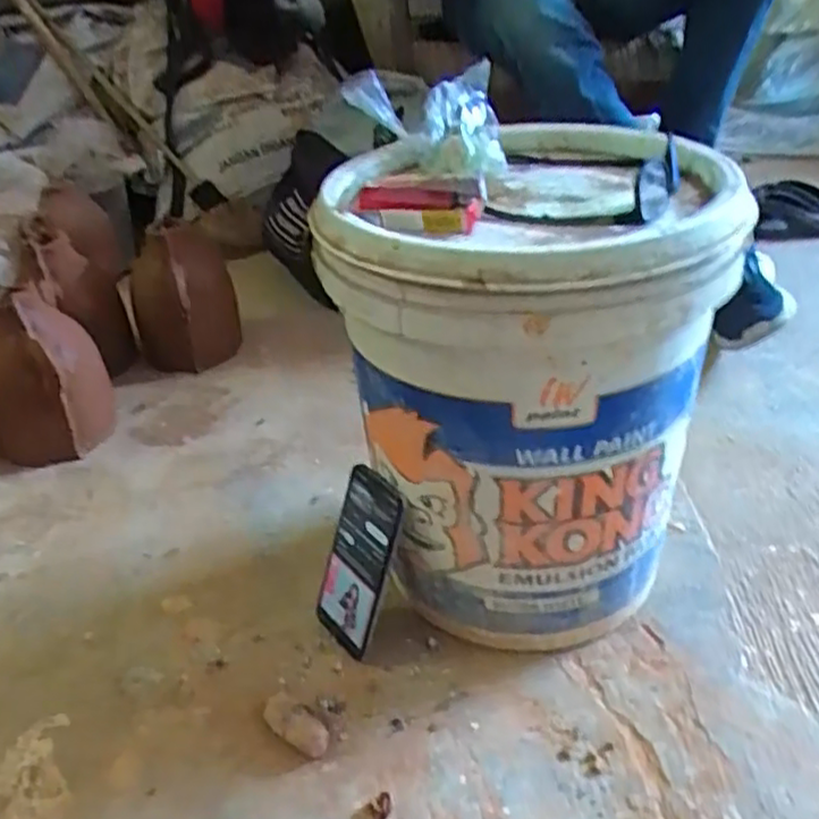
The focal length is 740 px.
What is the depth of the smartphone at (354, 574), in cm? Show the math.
Edge pixels: (381, 474), (338, 642)
Actual span parallel to the image plane ≈ 15.1 cm
Apparent span = √((381 - 338)² + (642 - 474)²) = 173 px
Depth = focal length · actual span / apparent span = 740 · 15.1 / 173 = 64.6 cm
